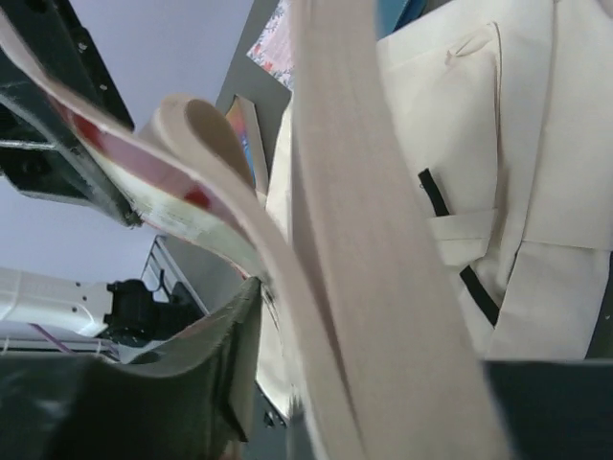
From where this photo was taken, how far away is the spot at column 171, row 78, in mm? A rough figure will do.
757 millimeters.
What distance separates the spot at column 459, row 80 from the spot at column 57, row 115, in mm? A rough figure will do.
288 millimeters.
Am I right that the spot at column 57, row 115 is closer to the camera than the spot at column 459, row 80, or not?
Yep.
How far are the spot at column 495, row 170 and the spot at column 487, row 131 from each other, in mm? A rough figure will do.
31 millimeters.
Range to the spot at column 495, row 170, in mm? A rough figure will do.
270 millimeters.
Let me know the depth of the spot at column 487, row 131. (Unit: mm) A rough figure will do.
278 millimeters.
